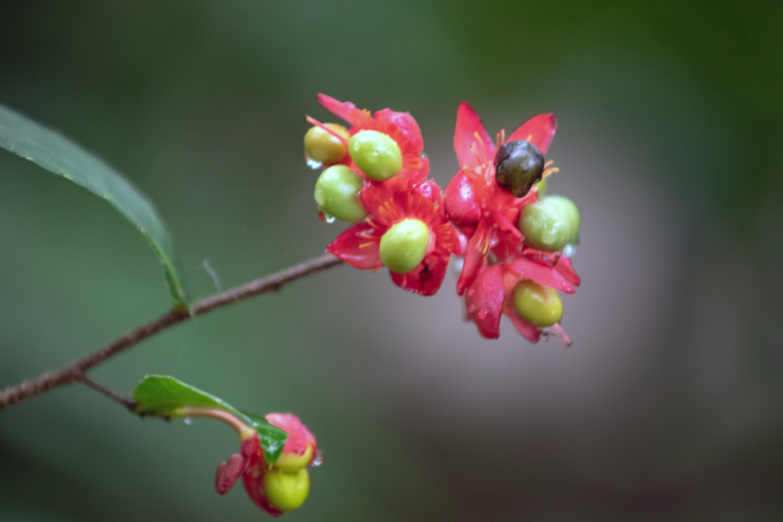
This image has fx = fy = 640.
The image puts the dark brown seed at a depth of 87 millimeters.
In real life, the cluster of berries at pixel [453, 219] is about 45 millimeters long.
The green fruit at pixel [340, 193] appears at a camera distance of 91 millimeters.
